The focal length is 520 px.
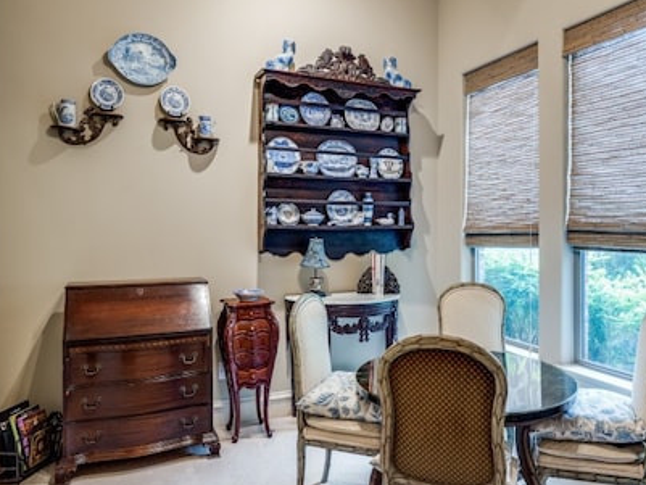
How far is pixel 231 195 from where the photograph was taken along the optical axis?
12.4 feet

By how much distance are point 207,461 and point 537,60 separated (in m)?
3.22

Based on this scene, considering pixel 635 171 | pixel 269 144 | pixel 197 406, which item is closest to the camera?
pixel 635 171

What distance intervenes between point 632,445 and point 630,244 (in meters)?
1.11

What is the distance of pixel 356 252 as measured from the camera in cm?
410

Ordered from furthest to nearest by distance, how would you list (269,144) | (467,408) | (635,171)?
1. (269,144)
2. (635,171)
3. (467,408)

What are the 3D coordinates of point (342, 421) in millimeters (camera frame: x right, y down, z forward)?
(100, 833, 2458)

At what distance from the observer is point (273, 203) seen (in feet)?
12.5

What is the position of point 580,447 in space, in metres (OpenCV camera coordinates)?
(1.04, 0.82, 2.02)

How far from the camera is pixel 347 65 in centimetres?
397

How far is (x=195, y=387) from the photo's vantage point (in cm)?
316

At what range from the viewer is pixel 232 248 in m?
3.78

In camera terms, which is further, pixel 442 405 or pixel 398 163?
pixel 398 163

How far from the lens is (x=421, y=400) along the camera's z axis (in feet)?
5.55

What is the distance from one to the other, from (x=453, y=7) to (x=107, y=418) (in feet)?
12.6

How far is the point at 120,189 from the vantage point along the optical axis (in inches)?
139

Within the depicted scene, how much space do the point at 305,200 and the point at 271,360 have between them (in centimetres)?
117

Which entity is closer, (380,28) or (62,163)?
(62,163)

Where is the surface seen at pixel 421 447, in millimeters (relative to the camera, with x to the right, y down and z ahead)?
(331, 676, 1719)

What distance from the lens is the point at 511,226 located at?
3.57m

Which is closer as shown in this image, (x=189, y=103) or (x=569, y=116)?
(x=569, y=116)

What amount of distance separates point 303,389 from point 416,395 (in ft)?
3.42

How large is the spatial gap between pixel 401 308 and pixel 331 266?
0.74 meters
